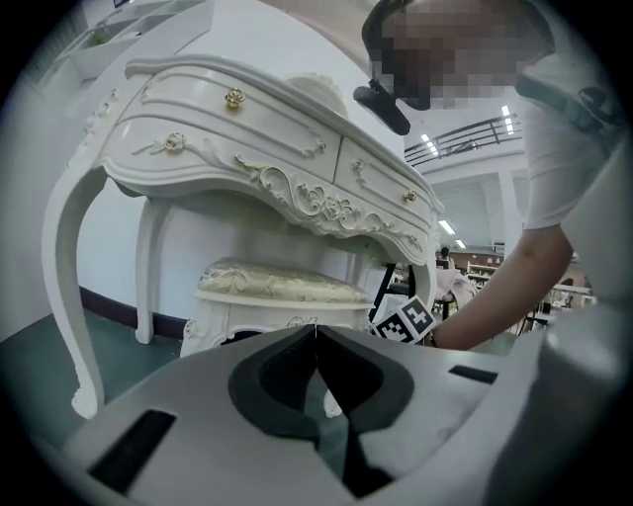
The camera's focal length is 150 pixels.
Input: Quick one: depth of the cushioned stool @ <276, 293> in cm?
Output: Measured from the camera, the cushioned stool @ <276, 293> is 21.6cm away.
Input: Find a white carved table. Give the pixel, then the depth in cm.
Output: <246, 139>, 16.9cm
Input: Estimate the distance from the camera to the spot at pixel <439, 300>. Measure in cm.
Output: Seen from the camera, the spot at pixel <439, 300> lies at a depth of 46.1cm.
